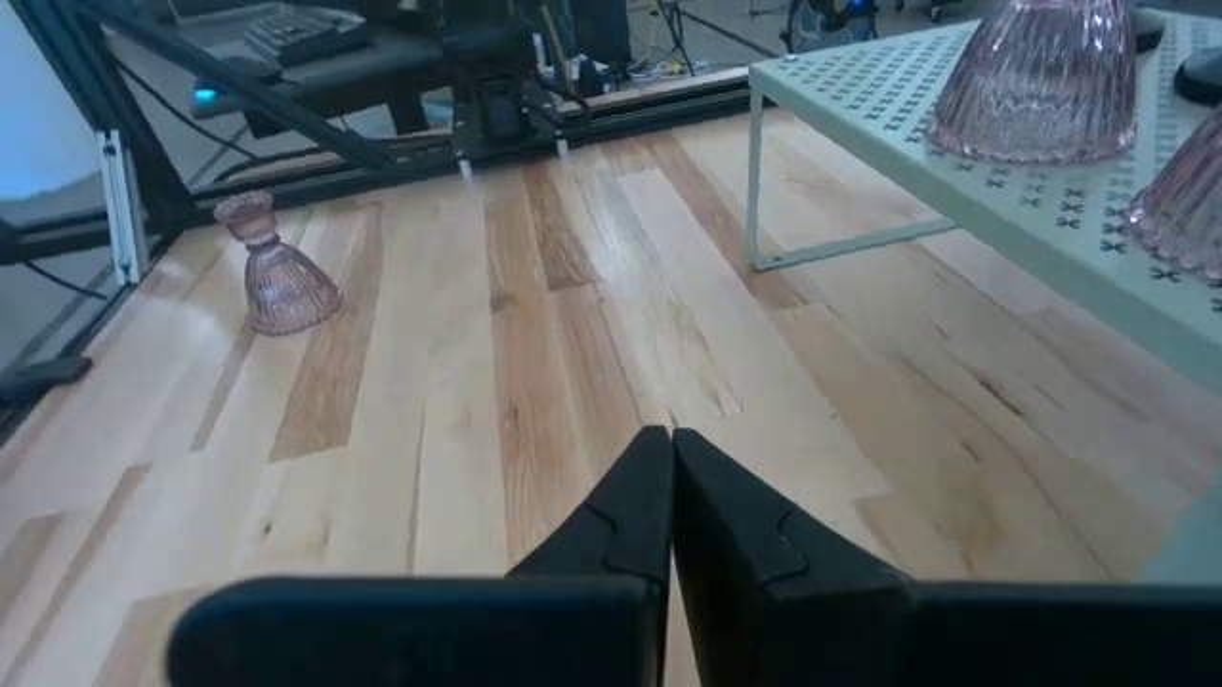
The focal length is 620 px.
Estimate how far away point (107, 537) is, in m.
0.32
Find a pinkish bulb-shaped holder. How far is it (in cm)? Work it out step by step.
Pixel: (291, 289)
Opposite edges: (256, 193), (302, 329)
Apparent span = √((302 − 256)² + (329 − 193)²) = 144 px
Actual span ≈ 9.9 cm
Distance = focal length × actual span / apparent span = 620 × 9.9 / 144 = 42.6 cm
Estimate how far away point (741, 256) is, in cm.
45.6
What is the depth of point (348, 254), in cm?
55.0
